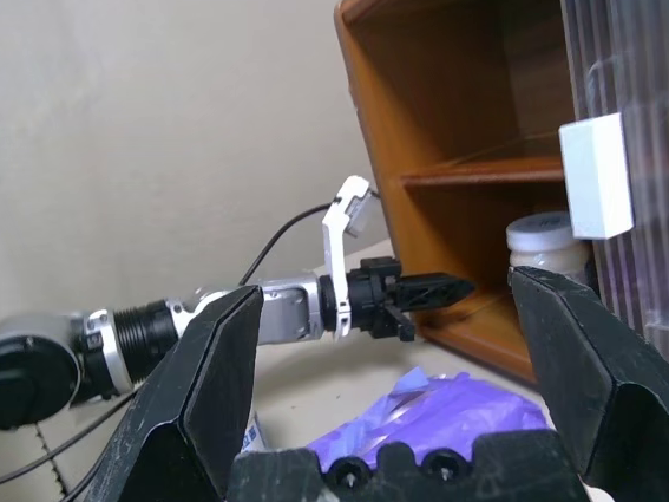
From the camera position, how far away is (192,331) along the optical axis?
0.084 metres

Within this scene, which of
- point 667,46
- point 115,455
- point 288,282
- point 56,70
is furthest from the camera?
point 56,70

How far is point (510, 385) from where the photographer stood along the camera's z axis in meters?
0.358

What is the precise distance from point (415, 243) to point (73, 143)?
30.25 inches

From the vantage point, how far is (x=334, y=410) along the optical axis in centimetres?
37.8

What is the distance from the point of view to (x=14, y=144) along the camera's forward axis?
86.7 cm

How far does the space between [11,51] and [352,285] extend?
859mm

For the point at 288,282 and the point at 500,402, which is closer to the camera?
the point at 500,402

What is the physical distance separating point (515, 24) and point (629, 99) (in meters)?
0.283

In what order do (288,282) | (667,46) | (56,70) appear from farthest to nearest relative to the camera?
(56,70), (288,282), (667,46)

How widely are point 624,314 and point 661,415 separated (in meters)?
0.242

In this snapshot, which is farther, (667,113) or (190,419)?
(667,113)

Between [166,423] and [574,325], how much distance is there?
67mm

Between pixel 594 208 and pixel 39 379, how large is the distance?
349mm

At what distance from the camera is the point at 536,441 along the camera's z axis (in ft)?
0.190

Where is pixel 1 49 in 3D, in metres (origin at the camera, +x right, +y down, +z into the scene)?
(-0.607, -0.369, 0.834)

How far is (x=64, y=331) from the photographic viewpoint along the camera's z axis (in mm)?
316

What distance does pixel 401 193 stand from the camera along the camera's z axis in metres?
0.442

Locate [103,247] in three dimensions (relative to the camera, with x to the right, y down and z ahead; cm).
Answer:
(-47.7, -0.8, 95.0)

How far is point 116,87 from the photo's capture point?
0.908 m

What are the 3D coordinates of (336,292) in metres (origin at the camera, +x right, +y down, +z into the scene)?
(0.003, 0.033, 0.372)

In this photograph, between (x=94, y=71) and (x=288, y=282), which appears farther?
(x=94, y=71)

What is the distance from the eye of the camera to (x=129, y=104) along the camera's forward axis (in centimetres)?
92.1
